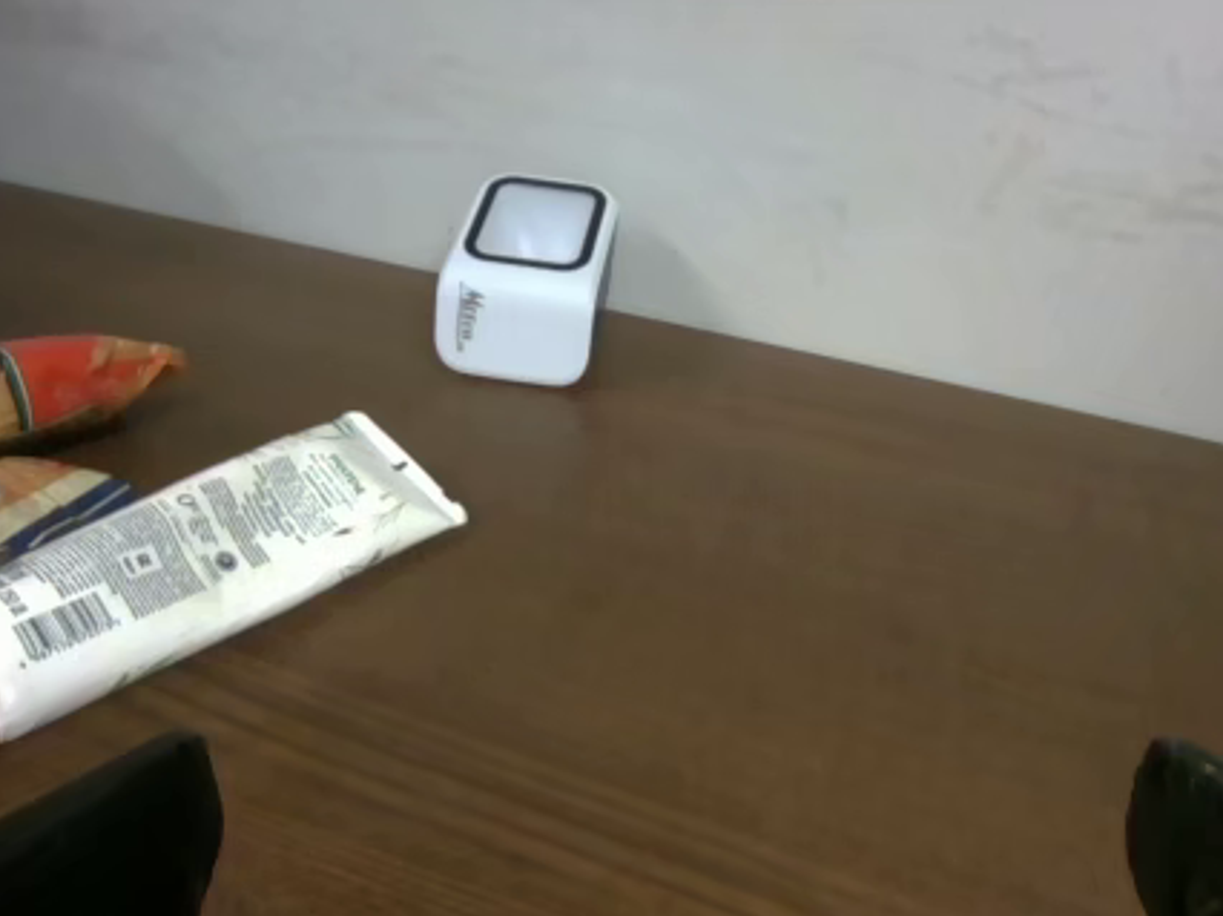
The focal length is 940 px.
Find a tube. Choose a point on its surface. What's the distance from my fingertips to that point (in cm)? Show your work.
Where the fingertips would meet: at (667, 783), depth ≈ 9.5 cm
Tube: at (147, 595), depth ≈ 30.8 cm
Ahead = object depth - fingertip depth = 30.8 - 9.5 = 21.3 cm
Right of the fingertips ≈ -17.3 cm
Down from the fingertips ≈ 1.6 cm
Total distance = √(ahead² + right² + down²) = √(21.3² + (-17.3)² + 1.6²) = 27.5 cm
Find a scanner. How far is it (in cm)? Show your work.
Pixel: (526, 279)
Edge pixels: (439, 267), (604, 291)
Size in the image = √((604 - 439)² + (291 - 267)²) = 167 px
Physical size ≈ 9.4 cm
Depth = focal length · physical size / size in the image = 940 · 9.4 / 167 = 52.9 cm
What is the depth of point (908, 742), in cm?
33.5
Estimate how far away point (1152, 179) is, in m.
0.53
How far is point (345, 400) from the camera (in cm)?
50.6
